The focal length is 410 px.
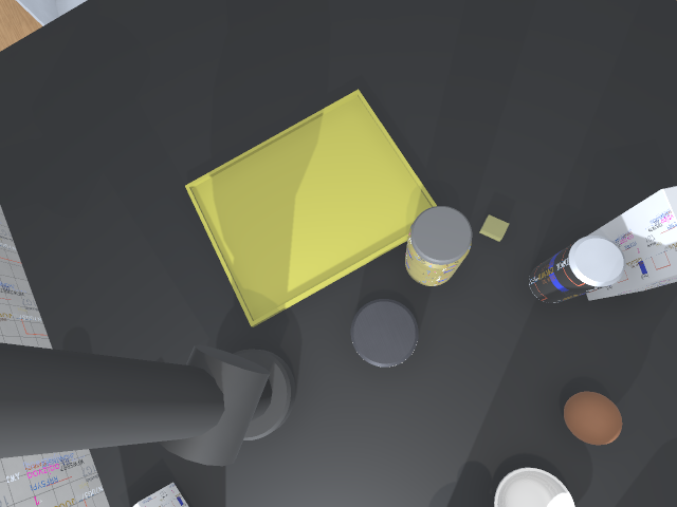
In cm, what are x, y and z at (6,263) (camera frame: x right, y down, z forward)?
(-75.1, 2.3, 93.0)

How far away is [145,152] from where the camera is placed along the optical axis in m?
0.67

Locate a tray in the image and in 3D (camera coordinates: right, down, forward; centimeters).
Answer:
(308, 206), at (-4.4, -6.9, 60.2)

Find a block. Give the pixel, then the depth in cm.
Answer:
(494,228), 54.8 cm

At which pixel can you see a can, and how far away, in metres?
[578,269], 0.408 metres

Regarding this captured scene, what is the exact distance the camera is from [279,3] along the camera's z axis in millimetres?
706

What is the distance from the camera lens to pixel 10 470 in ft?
2.21

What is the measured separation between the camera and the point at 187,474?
53.3 cm

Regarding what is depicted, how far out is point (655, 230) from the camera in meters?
0.38

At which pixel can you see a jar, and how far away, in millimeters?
[437,245], 429 millimeters

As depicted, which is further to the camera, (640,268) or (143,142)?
(143,142)

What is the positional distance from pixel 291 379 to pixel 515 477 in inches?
11.40

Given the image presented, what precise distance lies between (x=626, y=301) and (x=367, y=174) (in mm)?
377

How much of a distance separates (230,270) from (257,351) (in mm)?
129

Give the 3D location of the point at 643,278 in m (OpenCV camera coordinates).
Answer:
(0.303, 0.025, 0.408)

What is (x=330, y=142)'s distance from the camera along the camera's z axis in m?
0.62

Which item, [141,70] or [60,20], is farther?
[60,20]

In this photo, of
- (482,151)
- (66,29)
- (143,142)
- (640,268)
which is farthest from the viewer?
(66,29)

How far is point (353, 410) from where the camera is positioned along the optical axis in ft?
1.73

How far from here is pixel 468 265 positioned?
1.820ft

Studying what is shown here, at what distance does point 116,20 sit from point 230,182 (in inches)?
16.06
